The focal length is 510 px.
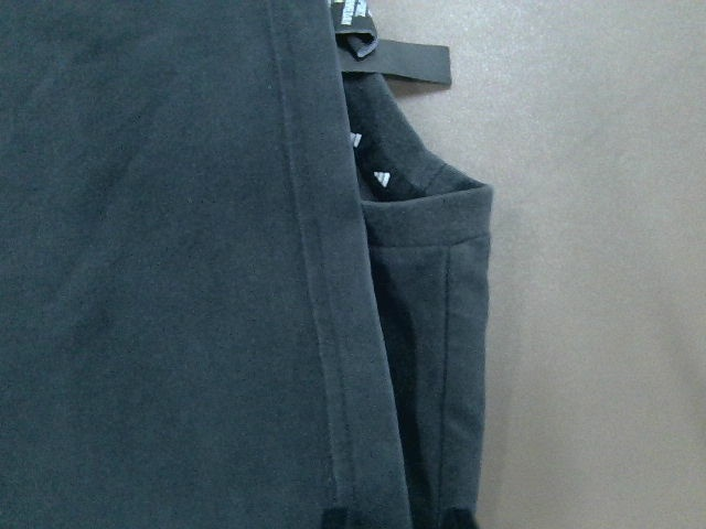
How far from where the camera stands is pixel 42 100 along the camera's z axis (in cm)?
18.7

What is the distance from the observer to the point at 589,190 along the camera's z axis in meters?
0.177

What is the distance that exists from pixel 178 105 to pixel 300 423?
0.118 m

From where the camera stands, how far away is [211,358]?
0.536 ft

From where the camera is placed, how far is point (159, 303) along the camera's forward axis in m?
0.168

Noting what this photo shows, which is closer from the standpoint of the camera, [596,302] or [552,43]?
[596,302]

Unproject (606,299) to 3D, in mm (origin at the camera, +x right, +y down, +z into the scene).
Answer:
(83, 12, 169)

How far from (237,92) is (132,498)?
0.450 ft

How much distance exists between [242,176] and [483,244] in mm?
83

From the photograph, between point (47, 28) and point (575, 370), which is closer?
point (575, 370)

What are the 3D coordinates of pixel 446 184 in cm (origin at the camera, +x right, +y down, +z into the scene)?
(3.1, -2.7, 17.3)

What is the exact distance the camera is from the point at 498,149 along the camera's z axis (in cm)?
18.2

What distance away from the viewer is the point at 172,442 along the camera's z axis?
0.521ft

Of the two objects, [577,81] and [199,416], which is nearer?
[199,416]

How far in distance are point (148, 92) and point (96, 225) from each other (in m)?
0.051

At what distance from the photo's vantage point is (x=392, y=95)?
18.0cm

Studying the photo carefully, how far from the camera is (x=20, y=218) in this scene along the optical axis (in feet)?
0.583

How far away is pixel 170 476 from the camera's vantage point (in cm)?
15.6

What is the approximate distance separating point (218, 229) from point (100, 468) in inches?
3.27

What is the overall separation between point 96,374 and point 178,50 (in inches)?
4.61

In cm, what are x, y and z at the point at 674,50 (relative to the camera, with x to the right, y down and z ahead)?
(11.7, -7.8, 18.6)
